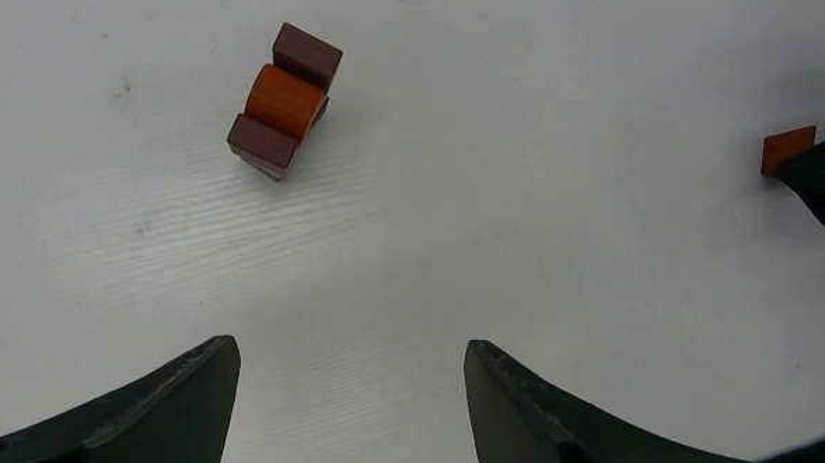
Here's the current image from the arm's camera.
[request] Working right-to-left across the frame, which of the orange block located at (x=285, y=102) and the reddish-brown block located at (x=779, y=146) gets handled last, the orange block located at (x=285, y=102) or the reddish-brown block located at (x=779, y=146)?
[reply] the orange block
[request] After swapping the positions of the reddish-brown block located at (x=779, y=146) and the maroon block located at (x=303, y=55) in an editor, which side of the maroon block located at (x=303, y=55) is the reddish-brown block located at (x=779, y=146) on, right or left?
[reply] left
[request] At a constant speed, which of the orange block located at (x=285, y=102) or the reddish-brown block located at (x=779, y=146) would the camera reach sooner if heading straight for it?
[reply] the orange block
